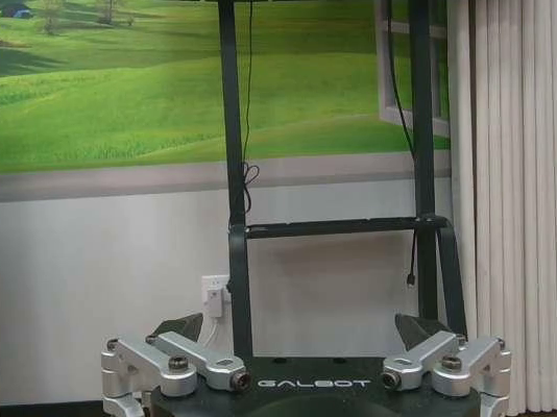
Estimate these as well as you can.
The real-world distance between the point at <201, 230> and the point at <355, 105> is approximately 0.59m.
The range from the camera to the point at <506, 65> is 1.08m.
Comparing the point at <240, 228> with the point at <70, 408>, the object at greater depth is the point at <70, 408>.
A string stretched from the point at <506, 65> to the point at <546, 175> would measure 0.31m.
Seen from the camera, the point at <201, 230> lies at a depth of 1.22m.
